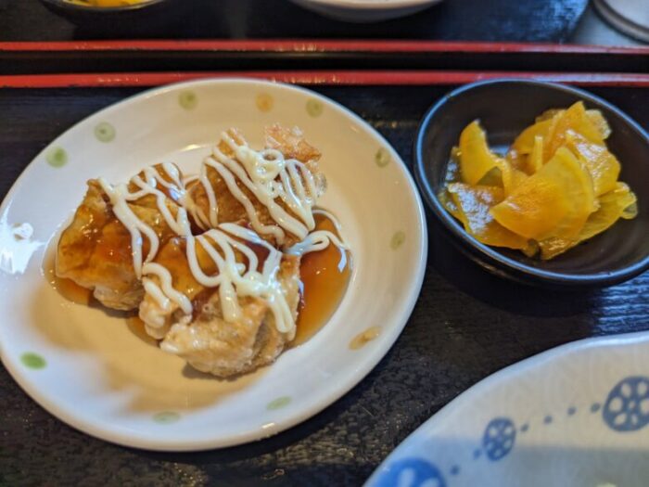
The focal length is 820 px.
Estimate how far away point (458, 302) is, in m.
0.279
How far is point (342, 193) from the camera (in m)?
0.308
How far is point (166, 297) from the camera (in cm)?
24.8
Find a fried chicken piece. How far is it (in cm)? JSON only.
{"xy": [210, 322], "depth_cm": 24.8}
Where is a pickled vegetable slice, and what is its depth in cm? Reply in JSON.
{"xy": [550, 200], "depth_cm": 27.6}
